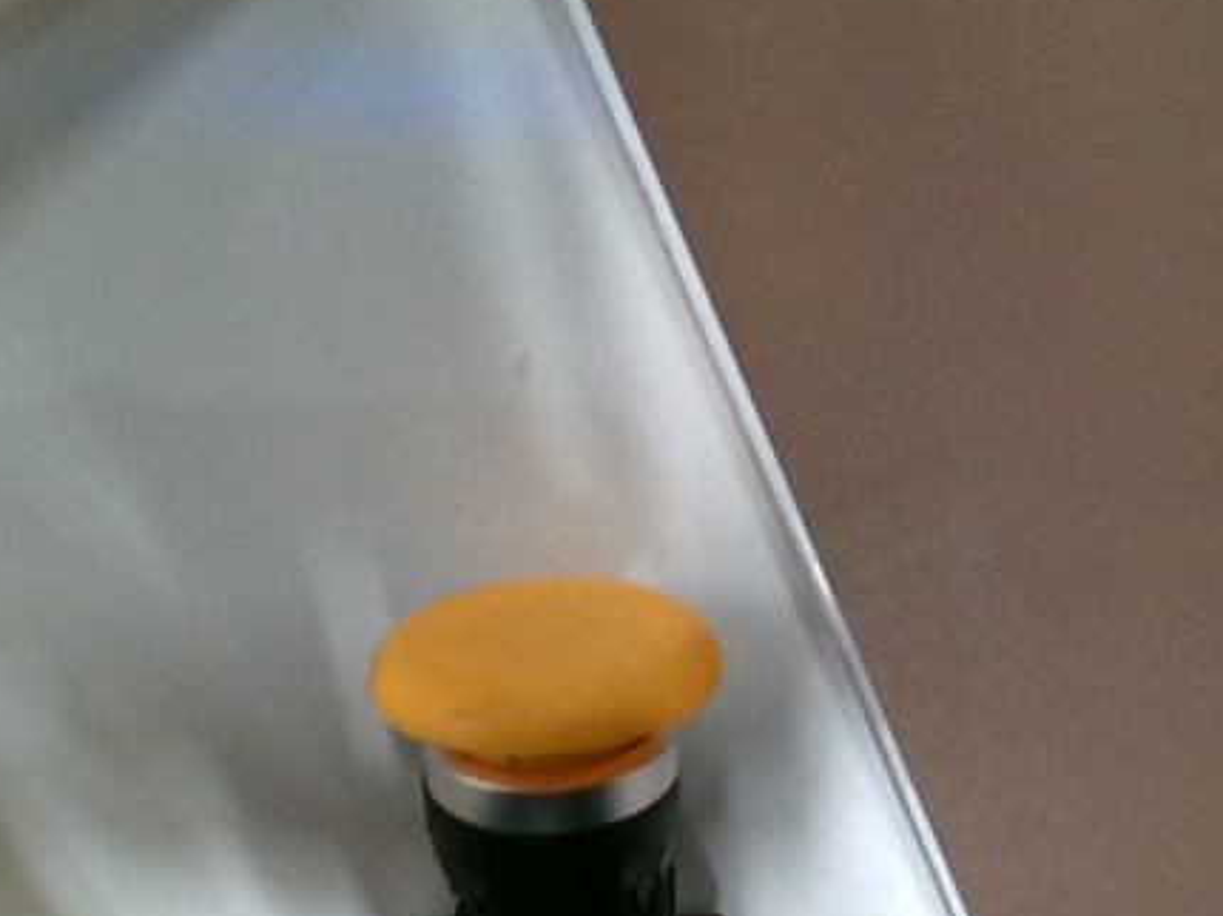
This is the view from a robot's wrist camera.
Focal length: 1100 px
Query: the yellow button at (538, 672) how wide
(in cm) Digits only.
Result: 3.8
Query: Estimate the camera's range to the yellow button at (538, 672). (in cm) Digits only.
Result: 11.9
